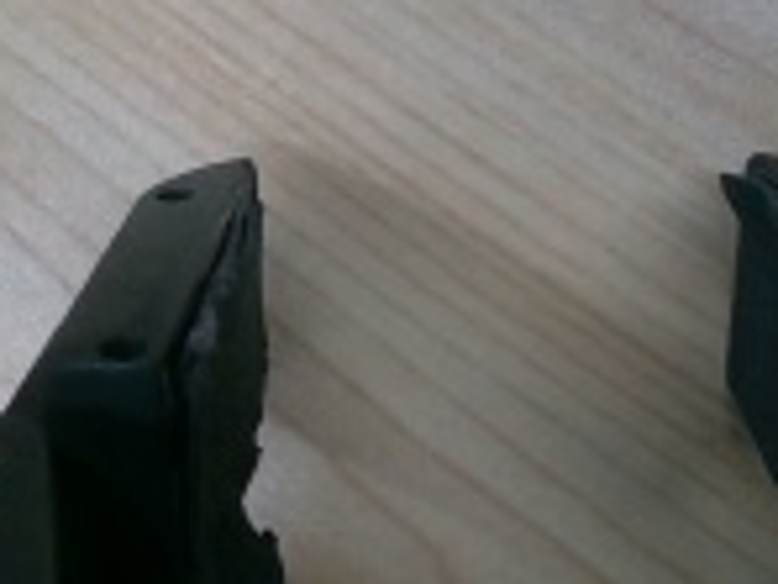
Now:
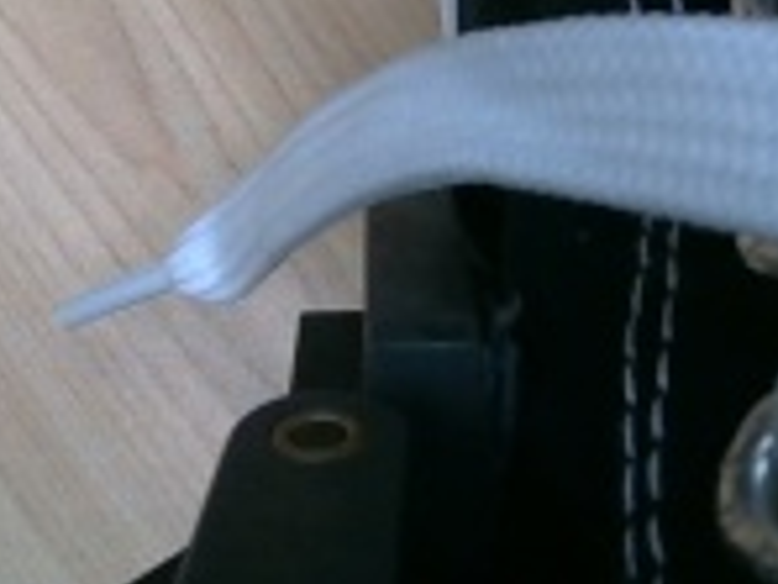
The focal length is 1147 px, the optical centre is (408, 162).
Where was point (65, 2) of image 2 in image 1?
out of view
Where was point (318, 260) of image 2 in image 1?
out of view
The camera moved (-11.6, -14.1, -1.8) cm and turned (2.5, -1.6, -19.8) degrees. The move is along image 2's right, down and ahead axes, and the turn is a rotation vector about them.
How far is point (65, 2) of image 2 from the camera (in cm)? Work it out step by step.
In image 1: out of view, so can't triangulate
Depth ≈ 13.8 cm
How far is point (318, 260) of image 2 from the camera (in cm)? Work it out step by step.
In image 1: out of view, so can't triangulate
Depth ≈ 12.9 cm
